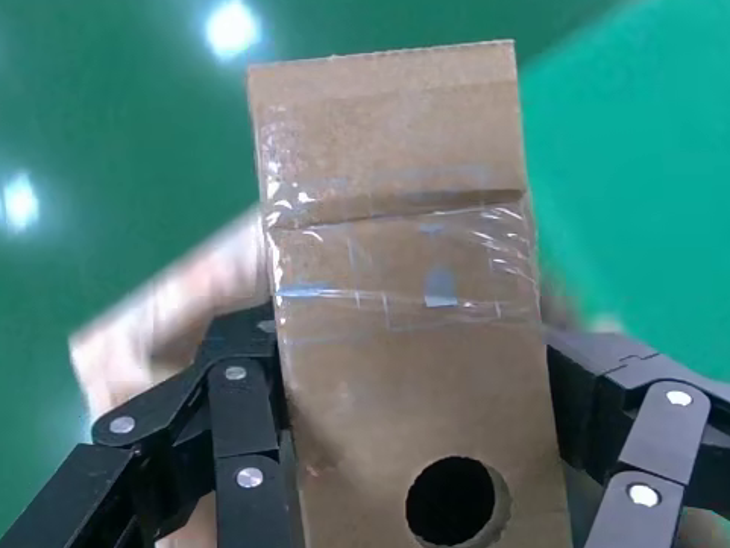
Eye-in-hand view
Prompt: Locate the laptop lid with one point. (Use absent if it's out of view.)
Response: absent

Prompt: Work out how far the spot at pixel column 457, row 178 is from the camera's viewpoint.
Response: It's 12.6cm away.

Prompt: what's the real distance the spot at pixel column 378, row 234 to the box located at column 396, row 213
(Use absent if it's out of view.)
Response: 0.5cm

